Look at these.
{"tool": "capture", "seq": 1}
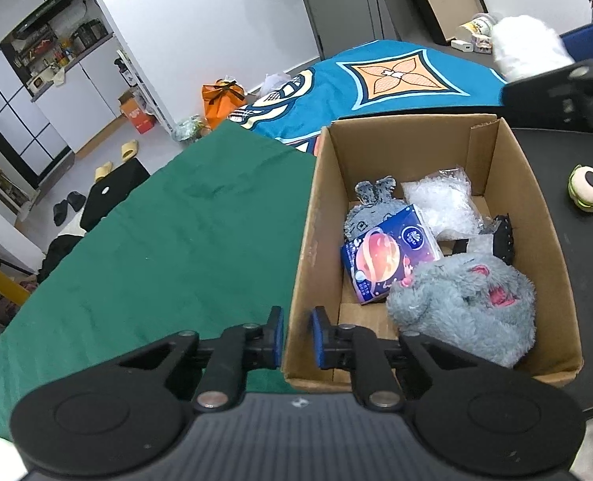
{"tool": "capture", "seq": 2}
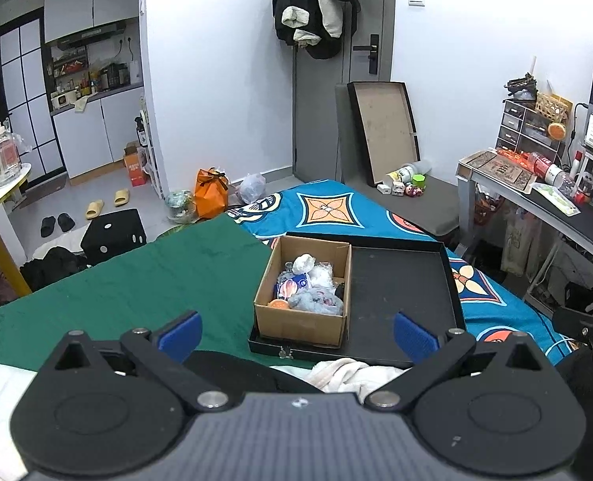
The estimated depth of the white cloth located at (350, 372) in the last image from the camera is 16.6 inches.
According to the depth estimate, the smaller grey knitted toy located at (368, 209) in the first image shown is 9.8 inches from the camera.
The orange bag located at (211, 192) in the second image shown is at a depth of 61.7 inches.
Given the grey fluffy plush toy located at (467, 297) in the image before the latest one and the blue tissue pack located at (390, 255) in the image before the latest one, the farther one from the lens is the blue tissue pack.
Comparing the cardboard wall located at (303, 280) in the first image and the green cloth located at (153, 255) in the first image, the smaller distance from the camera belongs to the cardboard wall.
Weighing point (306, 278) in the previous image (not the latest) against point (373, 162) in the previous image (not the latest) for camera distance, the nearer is point (306, 278) in the previous image (not the latest).
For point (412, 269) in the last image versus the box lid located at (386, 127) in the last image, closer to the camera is point (412, 269) in the last image.
